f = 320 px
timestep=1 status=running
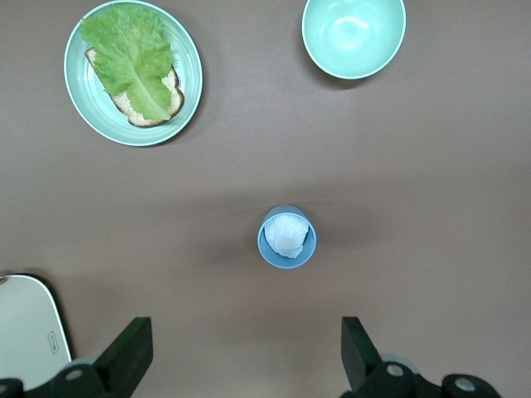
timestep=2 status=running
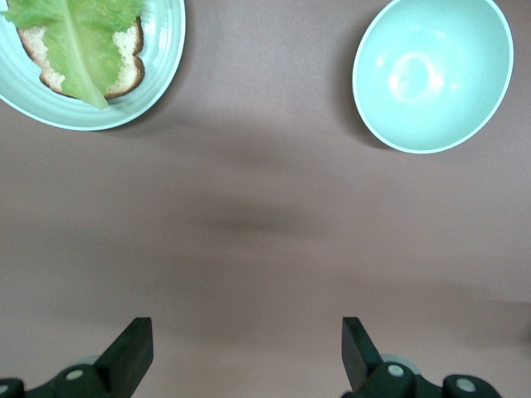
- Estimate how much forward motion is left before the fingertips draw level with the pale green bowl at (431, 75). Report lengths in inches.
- about 6.2 inches
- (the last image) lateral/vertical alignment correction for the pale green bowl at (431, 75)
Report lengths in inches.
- right by 6.6 inches, then up by 6.8 inches
